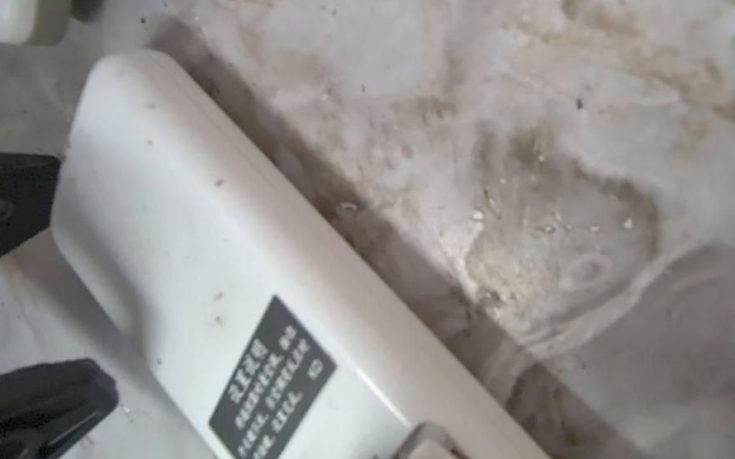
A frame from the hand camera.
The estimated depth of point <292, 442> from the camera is 11.1 centimetres.
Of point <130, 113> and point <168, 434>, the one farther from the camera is point <168, 434>.
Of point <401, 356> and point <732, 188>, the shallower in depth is point <732, 188>.
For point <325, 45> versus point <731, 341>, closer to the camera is point <731, 341>.
